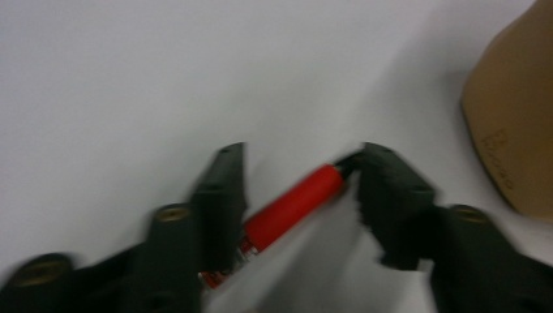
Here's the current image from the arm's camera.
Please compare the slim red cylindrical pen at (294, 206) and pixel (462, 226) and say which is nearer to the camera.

pixel (462, 226)

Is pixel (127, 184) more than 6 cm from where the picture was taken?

Yes

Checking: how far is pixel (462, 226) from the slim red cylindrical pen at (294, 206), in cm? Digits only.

5.0

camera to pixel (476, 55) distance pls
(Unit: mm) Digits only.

134

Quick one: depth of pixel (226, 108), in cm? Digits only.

12.3

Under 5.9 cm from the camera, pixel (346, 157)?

No

